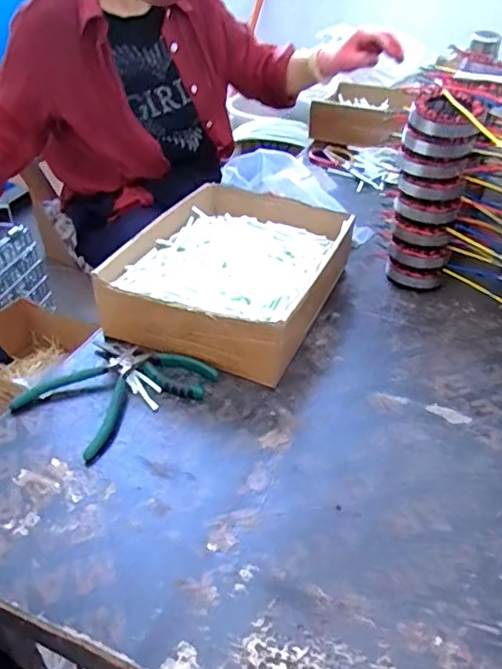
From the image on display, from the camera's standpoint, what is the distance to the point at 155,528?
1.587 ft

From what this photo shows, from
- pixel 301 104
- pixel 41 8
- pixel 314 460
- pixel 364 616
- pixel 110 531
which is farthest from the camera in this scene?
pixel 301 104

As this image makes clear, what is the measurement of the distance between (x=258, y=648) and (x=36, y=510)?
228 millimetres

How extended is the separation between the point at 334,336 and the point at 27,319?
0.828 meters

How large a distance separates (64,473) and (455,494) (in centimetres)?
36.7

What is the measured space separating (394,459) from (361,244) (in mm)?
448

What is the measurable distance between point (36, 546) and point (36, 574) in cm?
2.5

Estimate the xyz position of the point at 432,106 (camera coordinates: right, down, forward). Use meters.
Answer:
(0.228, -0.286, 0.698)

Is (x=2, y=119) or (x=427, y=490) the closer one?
(x=427, y=490)

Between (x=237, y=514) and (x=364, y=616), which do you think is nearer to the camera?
(x=364, y=616)

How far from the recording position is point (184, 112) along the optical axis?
108.8 cm

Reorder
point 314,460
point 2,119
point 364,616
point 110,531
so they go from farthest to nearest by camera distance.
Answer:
point 2,119 > point 314,460 > point 110,531 > point 364,616

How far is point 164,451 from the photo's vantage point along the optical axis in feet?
1.808

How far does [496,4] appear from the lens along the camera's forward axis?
1798 mm

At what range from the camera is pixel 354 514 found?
1.643 feet

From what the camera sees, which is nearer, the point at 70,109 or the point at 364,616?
the point at 364,616

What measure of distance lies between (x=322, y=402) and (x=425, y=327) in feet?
0.695

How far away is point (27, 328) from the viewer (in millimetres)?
1272

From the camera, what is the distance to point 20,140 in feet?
3.439

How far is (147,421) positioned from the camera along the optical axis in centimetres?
58.5

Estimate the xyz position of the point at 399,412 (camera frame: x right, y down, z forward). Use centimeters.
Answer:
(16.1, 8.4, 60.6)

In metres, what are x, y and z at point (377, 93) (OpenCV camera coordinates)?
(0.314, -0.600, 1.381)

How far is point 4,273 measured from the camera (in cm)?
132.3
